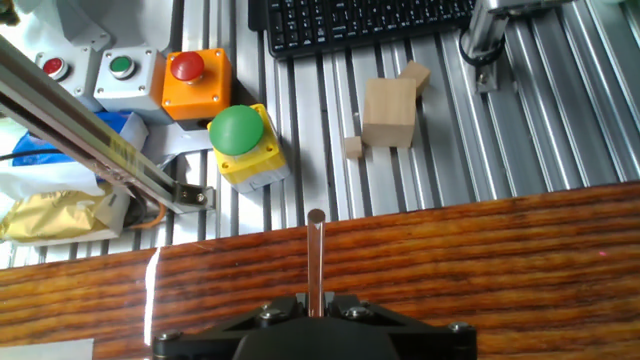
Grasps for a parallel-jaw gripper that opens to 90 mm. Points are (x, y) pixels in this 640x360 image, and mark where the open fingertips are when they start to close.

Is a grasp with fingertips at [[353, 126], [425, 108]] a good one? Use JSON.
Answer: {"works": true}

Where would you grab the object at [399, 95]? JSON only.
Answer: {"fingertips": [[356, 120], [424, 117]]}

